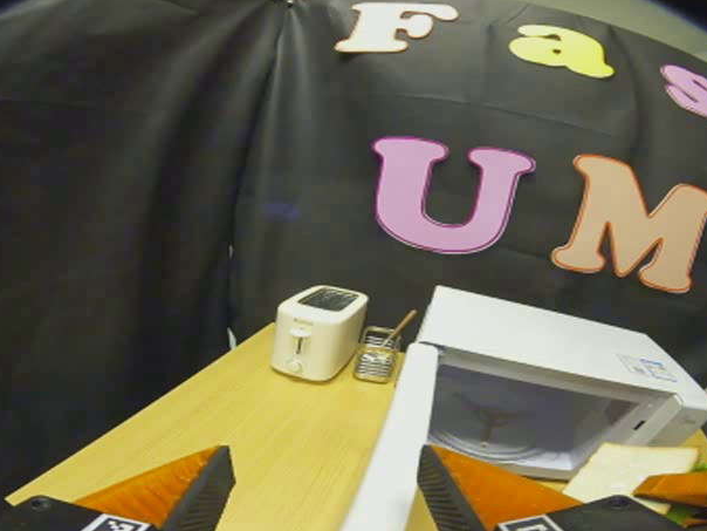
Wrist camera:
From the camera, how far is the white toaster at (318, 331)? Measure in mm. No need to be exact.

603

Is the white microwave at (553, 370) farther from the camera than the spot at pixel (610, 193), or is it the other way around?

spot at pixel (610, 193)

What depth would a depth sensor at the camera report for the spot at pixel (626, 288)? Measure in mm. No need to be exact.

621

